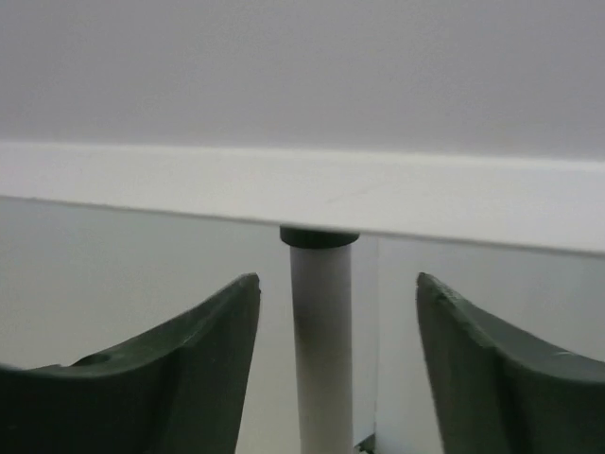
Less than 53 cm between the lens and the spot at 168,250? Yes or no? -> Yes
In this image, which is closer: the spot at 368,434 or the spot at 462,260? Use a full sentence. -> Between the spot at 368,434 and the spot at 462,260, the one closer to the camera is the spot at 462,260.
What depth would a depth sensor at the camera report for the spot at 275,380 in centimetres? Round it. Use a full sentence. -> Measured from the camera, the spot at 275,380 is 49 cm away.
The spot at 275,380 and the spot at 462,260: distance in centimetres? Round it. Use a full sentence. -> The spot at 275,380 and the spot at 462,260 are 26 cm apart.
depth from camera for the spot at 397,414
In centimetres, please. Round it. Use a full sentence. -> The distance between the lens and the spot at 397,414 is 55 cm.
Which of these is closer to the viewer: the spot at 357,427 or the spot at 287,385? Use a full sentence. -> Checking the spot at 357,427 against the spot at 287,385, the one with less depth is the spot at 287,385.
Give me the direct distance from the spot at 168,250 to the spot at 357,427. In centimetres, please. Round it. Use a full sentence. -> The distance from the spot at 168,250 to the spot at 357,427 is 38 cm.
